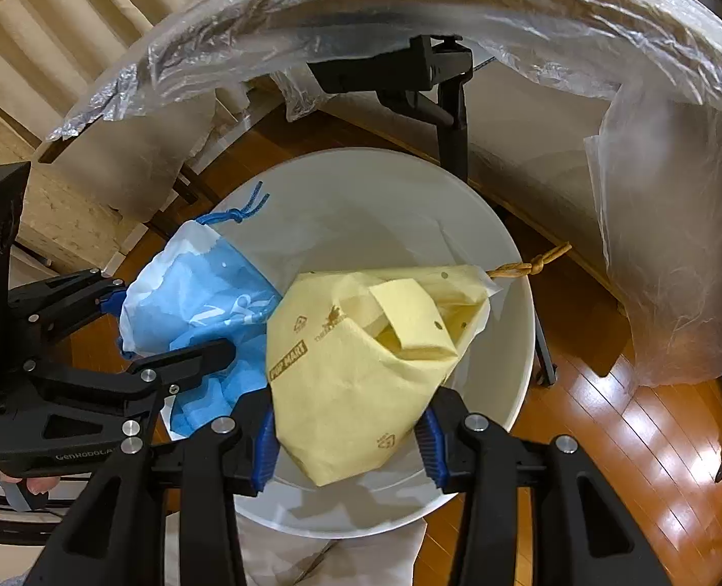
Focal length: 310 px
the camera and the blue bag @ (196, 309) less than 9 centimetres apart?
No.
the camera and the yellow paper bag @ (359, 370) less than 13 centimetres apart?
Yes.
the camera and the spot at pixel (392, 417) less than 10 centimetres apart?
Yes.
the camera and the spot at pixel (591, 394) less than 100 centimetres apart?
Yes.
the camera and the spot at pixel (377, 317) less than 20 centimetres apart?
Yes.
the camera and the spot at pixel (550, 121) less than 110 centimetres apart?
Yes.
